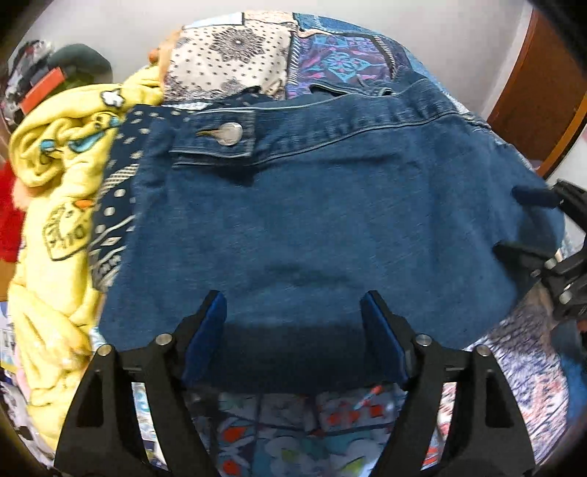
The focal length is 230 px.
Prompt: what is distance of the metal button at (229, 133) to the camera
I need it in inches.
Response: 5.3 inches

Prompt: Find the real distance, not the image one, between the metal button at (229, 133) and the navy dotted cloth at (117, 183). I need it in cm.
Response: 11.4 centimeters

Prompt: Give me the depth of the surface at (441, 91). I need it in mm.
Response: 140 millimeters

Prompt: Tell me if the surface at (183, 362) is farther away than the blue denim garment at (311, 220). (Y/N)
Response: N

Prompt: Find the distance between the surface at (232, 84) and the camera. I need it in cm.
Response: 30.1 centimeters

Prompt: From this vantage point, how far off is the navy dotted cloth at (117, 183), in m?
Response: 0.149 meters

